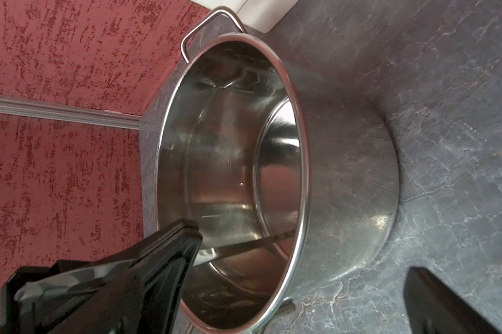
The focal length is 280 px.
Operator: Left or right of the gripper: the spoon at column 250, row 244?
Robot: left
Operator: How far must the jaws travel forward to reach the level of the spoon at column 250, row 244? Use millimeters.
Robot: 226
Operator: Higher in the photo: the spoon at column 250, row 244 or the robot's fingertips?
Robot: the spoon at column 250, row 244
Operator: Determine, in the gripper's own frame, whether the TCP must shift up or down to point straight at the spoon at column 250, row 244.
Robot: down
